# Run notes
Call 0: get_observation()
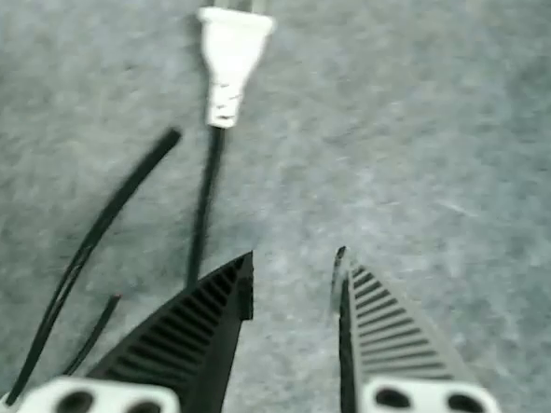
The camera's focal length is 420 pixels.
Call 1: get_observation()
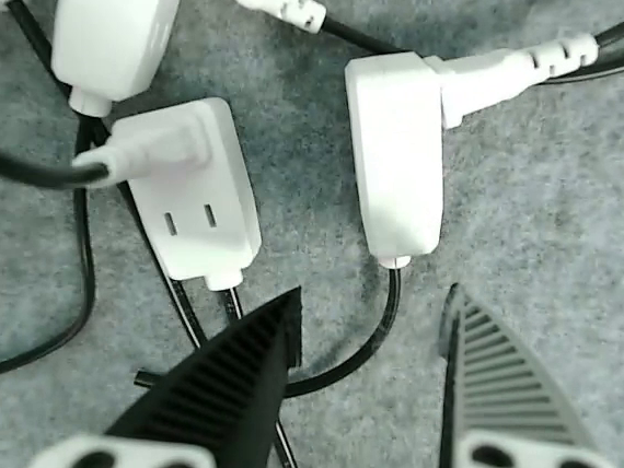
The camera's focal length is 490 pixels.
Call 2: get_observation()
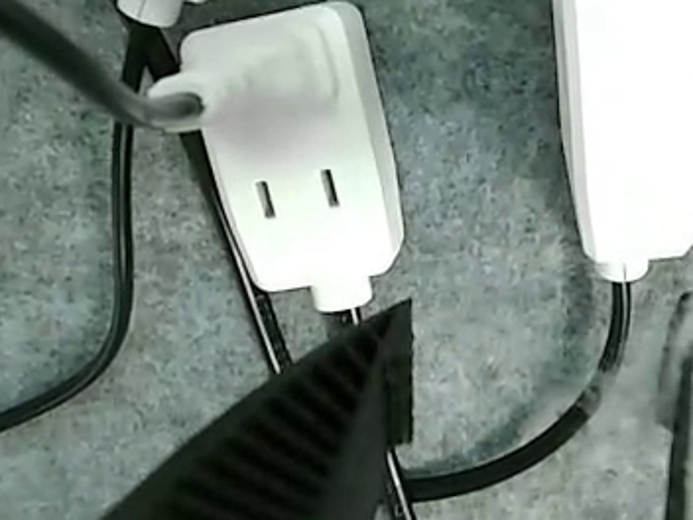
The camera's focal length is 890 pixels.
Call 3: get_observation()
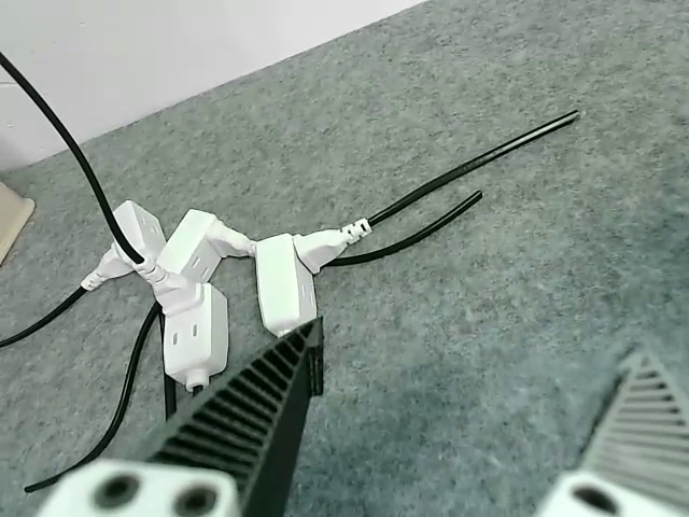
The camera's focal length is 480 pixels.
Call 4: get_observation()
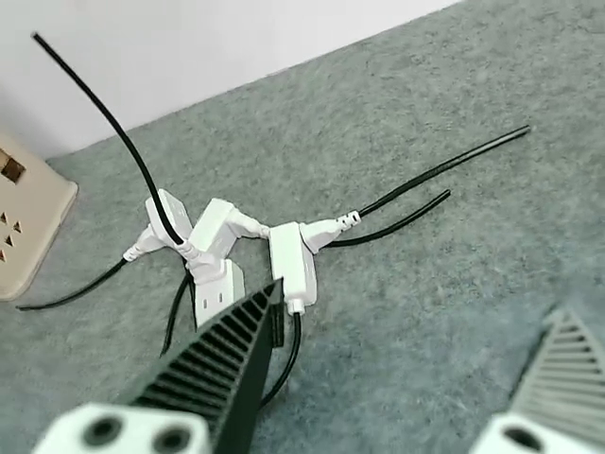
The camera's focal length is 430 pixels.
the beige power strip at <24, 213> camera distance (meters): 0.41
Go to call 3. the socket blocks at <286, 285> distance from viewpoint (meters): 0.23
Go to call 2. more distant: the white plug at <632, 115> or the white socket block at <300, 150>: white socket block
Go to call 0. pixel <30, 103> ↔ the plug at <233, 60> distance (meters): 0.08
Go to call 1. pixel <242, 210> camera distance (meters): 0.14
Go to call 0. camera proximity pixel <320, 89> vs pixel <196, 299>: pixel <196, 299>
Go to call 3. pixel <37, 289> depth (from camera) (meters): 0.36
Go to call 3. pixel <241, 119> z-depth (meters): 0.40
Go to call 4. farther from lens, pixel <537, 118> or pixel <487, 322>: pixel <537, 118>
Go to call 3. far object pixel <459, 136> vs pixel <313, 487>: pixel <459, 136>
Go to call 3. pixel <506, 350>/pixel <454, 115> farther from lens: pixel <454, 115>
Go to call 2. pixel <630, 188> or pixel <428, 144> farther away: pixel <428, 144>
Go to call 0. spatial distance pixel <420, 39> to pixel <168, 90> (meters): 0.09
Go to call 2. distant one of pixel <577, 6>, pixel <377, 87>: pixel <377, 87>
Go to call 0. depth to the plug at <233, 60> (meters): 0.15
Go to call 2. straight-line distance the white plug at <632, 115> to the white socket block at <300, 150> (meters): 0.06
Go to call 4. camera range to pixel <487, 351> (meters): 0.21
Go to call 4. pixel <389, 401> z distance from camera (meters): 0.22
